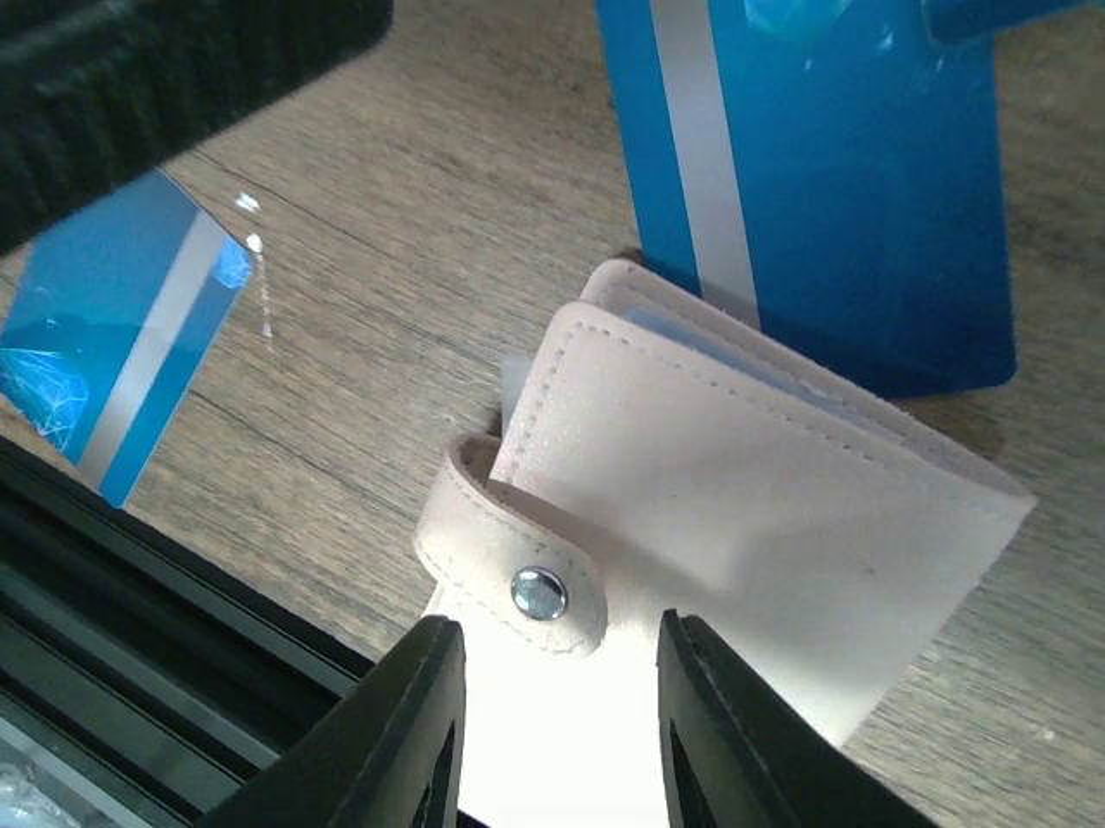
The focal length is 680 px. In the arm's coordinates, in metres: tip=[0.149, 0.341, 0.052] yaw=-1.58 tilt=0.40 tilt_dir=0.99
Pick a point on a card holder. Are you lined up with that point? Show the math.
Card holder: pixel (684, 466)
Spot straight below the gripper: (586, 614)
Offset right in the image: about 0.014 m
Offset up in the image: about 0.024 m
Image right, in the arm's axes = (cos(yaw), sin(yaw)) = (cos(-1.58), sin(-1.58)) = (-0.009, -1.000)
Image up, in the arm's axes = (-sin(yaw), cos(yaw)) = (1.000, -0.009)
Move = offset right * image right + offset up * image up = 0.014 * (-0.009, -1.000) + 0.024 * (1.000, -0.009) = (0.024, -0.014) m
New position = tip + move = (0.149, 0.341) + (0.024, -0.014) = (0.173, 0.327) m
Length of the move = sqrt(0.024^2 + (-0.014)^2) = 0.028 m
Lined up (within 0.02 m)? 0.028 >= 0.02, so no
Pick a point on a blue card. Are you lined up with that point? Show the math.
Blue card: pixel (128, 292)
Spot straight below the gripper: (586, 614)
Offset right in the image: about -0.121 m
Offset up in the image: about 0.047 m
Image right, in the arm's axes = (cos(yaw), sin(yaw)) = (cos(-1.58), sin(-1.58)) = (-0.009, -1.000)
Image up, in the arm's axes = (-sin(yaw), cos(yaw)) = (1.000, -0.009)
Move = offset right * image right + offset up * image up = -0.121 * (-0.009, -1.000) + 0.047 * (1.000, -0.009) = (0.048, 0.121) m
New position = tip + move = (0.149, 0.341) + (0.048, 0.121) = (0.197, 0.462) m
Length of the move = sqrt(0.048^2 + 0.121^2) = 0.130 m
Lined up (within 0.02 m)? 0.130 >= 0.02, so no
